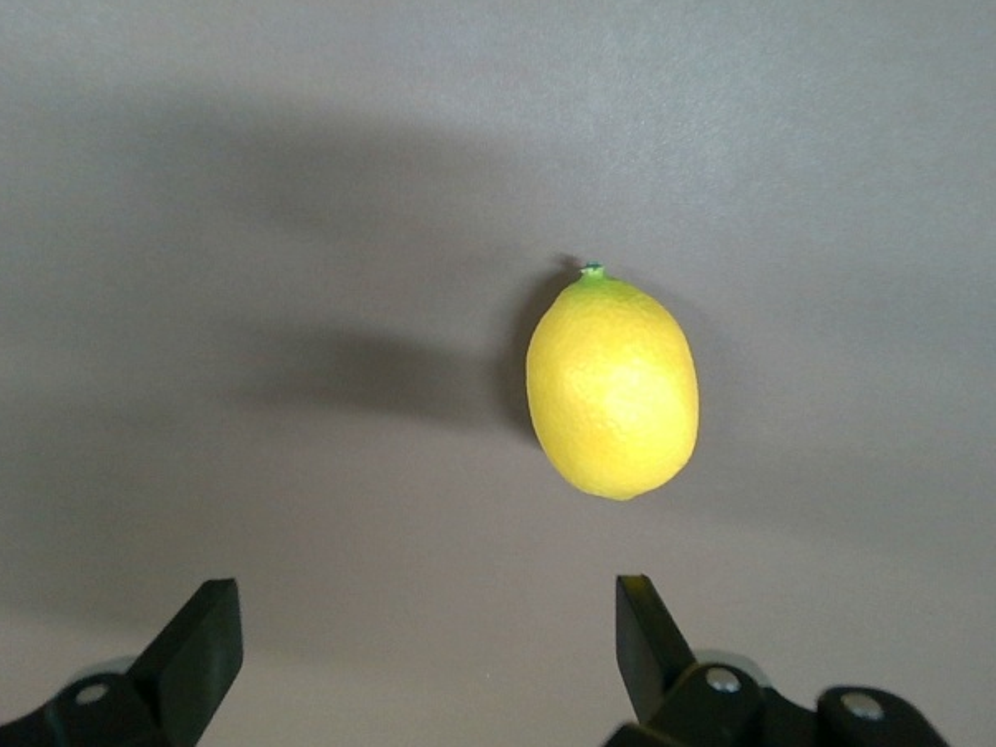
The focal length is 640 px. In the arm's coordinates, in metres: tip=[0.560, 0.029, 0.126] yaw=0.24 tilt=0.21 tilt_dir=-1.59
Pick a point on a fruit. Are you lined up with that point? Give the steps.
Fruit: pixel (613, 387)
Going straight down, the gripper lands at: (459, 397)
Offset right in the picture ~ 0.056 m
Offset up in the picture ~ 0.028 m
Picture right, in the arm's axes = (cos(yaw), sin(yaw)) = (cos(0.24), sin(0.24)) = (0.971, 0.238)
Picture up, in the arm's axes = (-sin(yaw), cos(yaw)) = (-0.238, 0.971)
Move = offset right * picture right + offset up * picture up = 0.056 * (0.971, 0.238) + 0.028 * (-0.238, 0.971) = (0.048, 0.041) m
New position = tip + move = (0.560, 0.029) + (0.048, 0.041) = (0.608, 0.070) m
Distance to move = sqrt(0.048**2 + 0.041**2) = 0.063 m
Lined up (within 0.02 m)? 0.063 >= 0.02, so no
